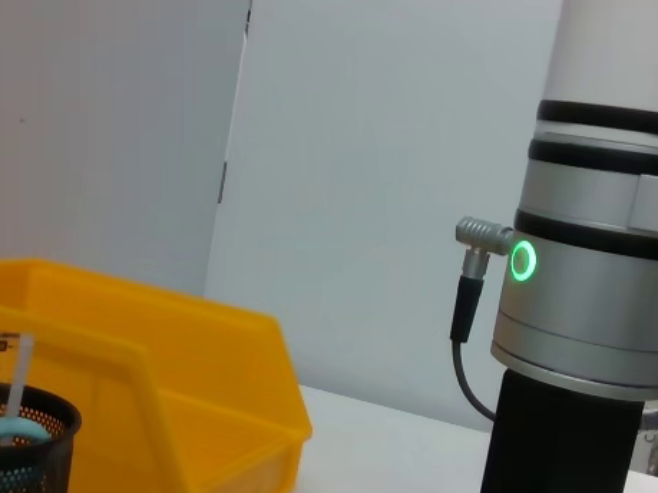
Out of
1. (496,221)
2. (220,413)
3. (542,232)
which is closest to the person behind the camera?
(542,232)

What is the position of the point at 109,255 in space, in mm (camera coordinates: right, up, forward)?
(-184, -8, 724)

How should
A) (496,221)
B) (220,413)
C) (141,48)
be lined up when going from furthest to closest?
(496,221) > (141,48) > (220,413)

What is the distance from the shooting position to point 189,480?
38.4 centimetres

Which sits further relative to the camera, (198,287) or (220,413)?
(198,287)

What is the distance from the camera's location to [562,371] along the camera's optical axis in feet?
0.894

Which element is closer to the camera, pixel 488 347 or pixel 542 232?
pixel 542 232

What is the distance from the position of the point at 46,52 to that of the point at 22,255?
0.143m

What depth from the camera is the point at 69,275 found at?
557 millimetres

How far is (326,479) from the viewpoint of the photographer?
60.4cm

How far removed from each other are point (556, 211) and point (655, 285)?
0.036m

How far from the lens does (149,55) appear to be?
0.722 metres

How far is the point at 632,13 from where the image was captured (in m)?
0.258

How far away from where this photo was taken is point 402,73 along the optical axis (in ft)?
2.738

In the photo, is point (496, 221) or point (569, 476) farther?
point (496, 221)

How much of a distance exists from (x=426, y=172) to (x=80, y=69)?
13.32 inches

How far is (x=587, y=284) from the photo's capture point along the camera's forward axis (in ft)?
0.879

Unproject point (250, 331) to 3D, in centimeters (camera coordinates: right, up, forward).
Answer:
(-4.6, -5.0, 50.4)

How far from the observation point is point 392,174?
0.840 m

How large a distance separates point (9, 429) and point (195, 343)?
0.745ft

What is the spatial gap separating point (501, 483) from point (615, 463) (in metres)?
0.037

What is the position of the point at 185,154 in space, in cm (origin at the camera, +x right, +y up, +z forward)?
(-13.4, 8.7, 81.5)

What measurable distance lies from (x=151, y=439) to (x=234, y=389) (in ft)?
0.416
